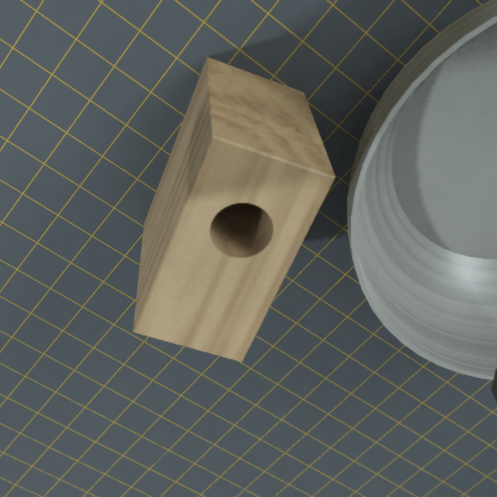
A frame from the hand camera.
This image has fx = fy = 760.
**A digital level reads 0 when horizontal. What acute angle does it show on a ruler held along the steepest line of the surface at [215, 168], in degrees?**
0

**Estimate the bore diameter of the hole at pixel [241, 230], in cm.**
1.6

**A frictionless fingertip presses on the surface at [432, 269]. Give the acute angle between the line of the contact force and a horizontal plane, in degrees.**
40

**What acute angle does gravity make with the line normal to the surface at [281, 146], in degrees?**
90

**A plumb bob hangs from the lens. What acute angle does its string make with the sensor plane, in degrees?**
58

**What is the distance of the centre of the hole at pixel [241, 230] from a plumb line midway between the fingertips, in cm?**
0.7

